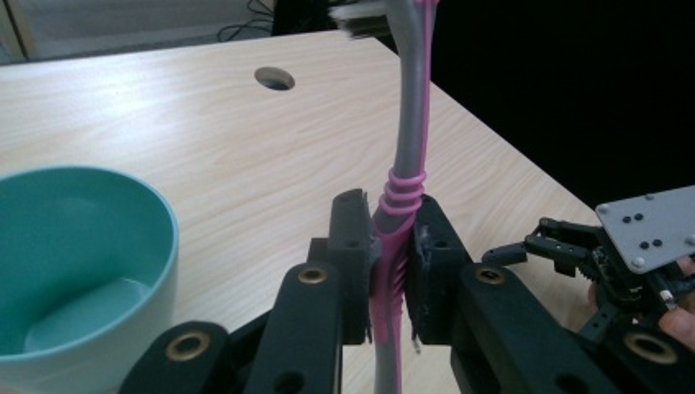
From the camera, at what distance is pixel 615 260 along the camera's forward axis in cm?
26.1

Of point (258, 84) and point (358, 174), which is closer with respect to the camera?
point (358, 174)

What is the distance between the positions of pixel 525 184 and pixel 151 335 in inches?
18.04

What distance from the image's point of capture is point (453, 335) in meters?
0.079

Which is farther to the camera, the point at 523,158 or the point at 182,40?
the point at 182,40

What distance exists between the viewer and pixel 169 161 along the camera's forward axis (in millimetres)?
305

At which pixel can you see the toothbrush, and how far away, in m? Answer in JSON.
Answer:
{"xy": [407, 155], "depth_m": 0.081}

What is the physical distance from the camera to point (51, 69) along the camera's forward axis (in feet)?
1.073

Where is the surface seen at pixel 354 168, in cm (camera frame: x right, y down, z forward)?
(1.0, -3.0, 37.9)

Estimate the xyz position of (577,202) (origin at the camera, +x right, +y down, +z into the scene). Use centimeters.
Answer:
(32.1, 0.9, 48.8)

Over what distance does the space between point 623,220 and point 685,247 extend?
0.035 meters

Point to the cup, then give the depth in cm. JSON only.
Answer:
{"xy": [74, 253], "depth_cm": 19.3}

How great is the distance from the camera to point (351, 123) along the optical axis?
427 mm

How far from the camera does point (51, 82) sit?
0.318 m

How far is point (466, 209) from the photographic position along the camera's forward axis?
0.396 m

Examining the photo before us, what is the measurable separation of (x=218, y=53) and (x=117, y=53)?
1.216 metres

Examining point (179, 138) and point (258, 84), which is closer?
point (179, 138)

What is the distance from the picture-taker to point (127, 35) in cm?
141.9

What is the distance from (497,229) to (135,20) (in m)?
1.719
